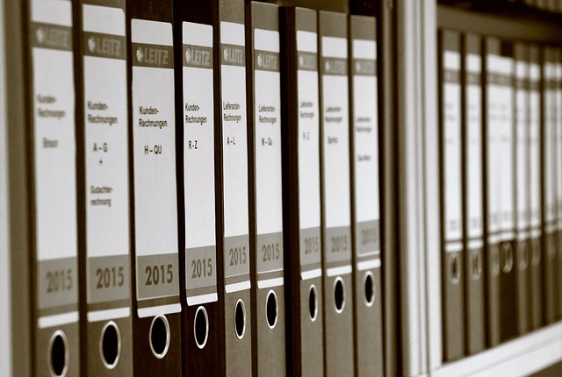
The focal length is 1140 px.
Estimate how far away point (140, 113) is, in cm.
76.3
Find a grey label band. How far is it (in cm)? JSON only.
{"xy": [57, 282], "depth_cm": 71.1}
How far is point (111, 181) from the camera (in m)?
0.74
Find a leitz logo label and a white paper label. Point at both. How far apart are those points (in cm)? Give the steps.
Leitz logo label: at (104, 46), depth: about 73.9 cm
White paper label: at (106, 152), depth: about 74.0 cm
Gap in the image plane: about 6.9 cm
Depth gap = 74.0 - 73.9 = 0.1 cm
Straight-line distance = sqrt(gap in the image plane^2 + depth gap^2) = sqrt(6.9^2 + 0.1^2) = 6.9 cm
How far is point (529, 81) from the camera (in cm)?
118.3
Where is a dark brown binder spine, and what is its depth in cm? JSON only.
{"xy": [536, 192], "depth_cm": 119.7}
